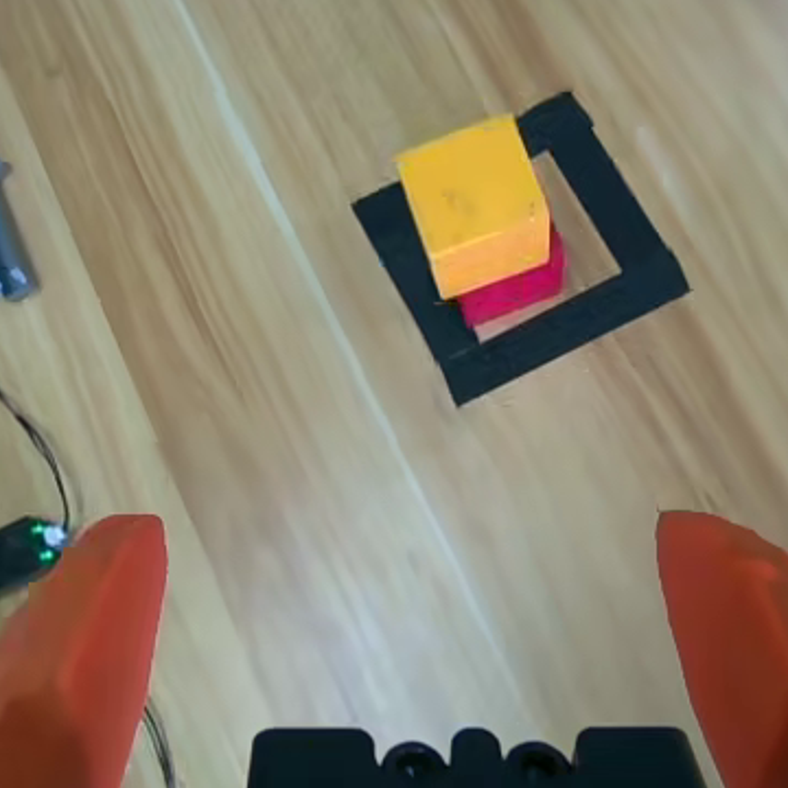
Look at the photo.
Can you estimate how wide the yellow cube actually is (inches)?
1.6 in
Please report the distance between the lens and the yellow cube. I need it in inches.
10.8 in
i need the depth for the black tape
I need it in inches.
14.0 in
